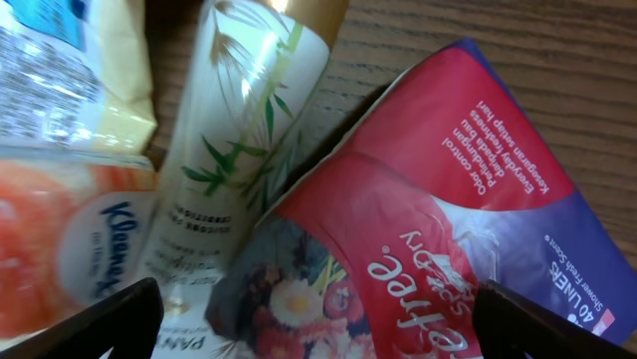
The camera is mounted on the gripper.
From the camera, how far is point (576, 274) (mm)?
~113 millimeters

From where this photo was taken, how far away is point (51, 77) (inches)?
~4.4 inches

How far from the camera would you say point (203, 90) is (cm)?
~10.7 centimeters

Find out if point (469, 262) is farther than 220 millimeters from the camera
no

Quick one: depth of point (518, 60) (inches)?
~6.4 inches

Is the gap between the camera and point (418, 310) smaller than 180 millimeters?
yes

